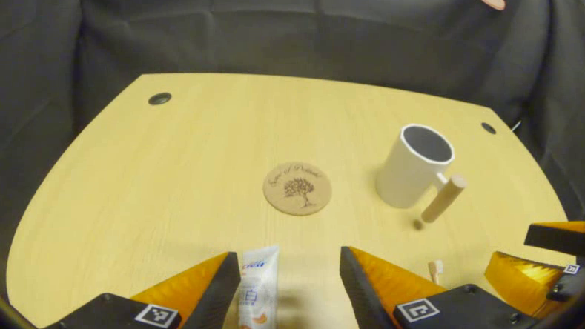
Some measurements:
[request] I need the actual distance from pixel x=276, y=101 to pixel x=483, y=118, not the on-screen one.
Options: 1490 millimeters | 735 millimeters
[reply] 735 millimeters
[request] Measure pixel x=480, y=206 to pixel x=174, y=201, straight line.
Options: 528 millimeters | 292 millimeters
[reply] 528 millimeters
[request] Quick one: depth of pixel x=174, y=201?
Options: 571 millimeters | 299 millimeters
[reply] 299 millimeters
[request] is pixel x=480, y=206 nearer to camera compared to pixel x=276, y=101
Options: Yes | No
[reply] Yes
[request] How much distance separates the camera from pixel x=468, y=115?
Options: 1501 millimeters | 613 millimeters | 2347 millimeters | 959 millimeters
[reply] 613 millimeters
